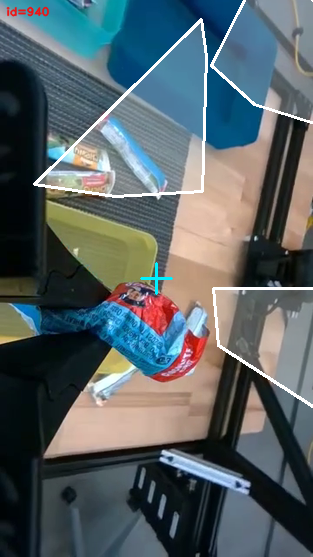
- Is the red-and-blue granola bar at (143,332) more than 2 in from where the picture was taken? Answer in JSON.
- {"value": true}
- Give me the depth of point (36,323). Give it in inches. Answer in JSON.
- {"value_in": 3.7}
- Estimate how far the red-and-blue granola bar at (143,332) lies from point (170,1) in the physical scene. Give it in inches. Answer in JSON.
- {"value_in": 21.6}
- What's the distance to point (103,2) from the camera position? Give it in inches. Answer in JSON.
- {"value_in": 14.2}
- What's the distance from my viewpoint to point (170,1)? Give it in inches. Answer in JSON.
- {"value_in": 16.6}
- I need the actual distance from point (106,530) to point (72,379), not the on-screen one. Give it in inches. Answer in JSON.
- {"value_in": 69.3}
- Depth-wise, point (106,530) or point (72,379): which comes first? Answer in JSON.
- {"value": "point (72,379)"}
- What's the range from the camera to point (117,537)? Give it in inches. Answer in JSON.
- {"value_in": 54.9}
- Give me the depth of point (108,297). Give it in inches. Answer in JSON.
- {"value_in": 3.6}
